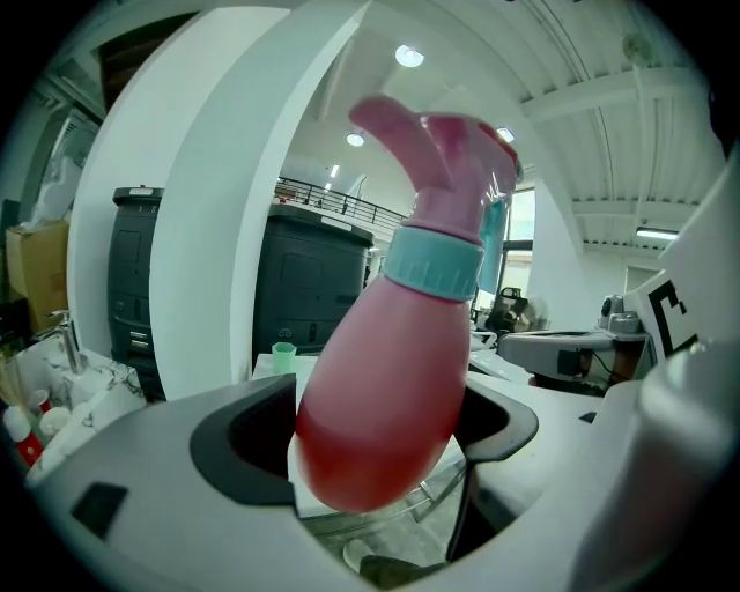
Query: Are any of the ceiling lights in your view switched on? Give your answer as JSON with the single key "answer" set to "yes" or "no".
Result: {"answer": "yes"}
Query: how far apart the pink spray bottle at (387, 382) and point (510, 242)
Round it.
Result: approximately 628 cm
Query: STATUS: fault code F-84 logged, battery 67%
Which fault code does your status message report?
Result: The status message reports fault code F-84.
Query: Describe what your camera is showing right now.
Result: A bottle is held up close between the gripper's jaws in a bright, white-walled indoor space with large dark containers, a sink area and ceiling lights behind it.
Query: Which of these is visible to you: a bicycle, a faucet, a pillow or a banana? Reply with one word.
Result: Faucet
